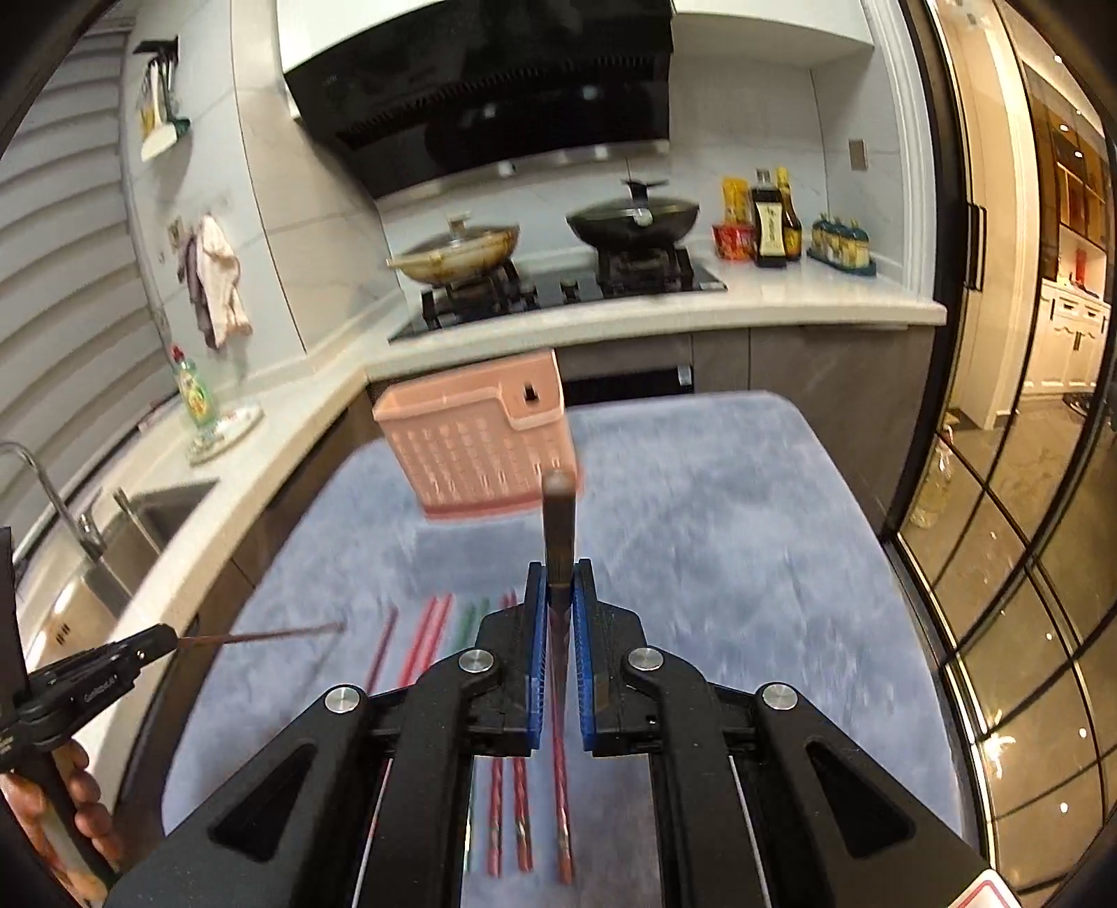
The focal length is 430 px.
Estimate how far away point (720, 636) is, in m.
0.30
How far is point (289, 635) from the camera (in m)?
0.37
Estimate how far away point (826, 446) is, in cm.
90.5
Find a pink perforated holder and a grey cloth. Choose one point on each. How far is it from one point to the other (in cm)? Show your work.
Pink perforated holder: at (475, 436), depth ≈ 41.3 cm
Grey cloth: at (719, 522), depth ≈ 39.3 cm
Gap across the image ≈ 24.8 cm
Depth gap = 41.3 - 39.3 = 2.0 cm
Distance = √(gap across the image² + depth gap²) = √(24.8² + 2.0²) = 24.9 cm
